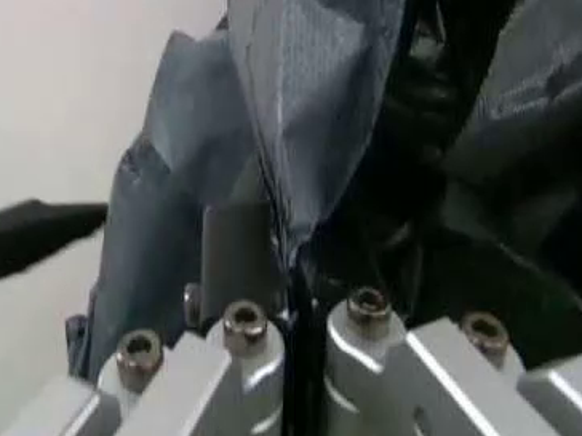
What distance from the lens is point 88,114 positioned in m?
0.371

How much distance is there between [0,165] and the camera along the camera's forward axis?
0.392 m

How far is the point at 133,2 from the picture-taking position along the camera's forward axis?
13.73 inches

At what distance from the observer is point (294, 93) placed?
11.0 centimetres

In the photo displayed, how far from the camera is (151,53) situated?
35.4 cm

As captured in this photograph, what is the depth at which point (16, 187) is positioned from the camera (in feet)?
1.293

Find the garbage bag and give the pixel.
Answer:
(411, 79)

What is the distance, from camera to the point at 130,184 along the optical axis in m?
0.186
